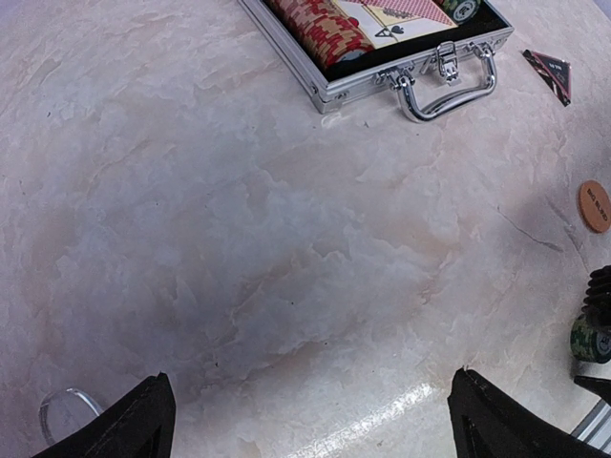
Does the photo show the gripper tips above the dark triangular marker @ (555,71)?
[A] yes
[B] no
B

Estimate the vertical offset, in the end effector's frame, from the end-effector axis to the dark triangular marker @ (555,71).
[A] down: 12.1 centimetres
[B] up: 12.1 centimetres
B

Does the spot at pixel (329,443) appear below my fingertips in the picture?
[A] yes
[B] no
A

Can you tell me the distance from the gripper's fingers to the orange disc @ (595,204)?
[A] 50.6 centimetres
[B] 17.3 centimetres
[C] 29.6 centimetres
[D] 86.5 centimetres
C

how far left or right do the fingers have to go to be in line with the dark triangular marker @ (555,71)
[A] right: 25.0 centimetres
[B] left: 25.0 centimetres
A

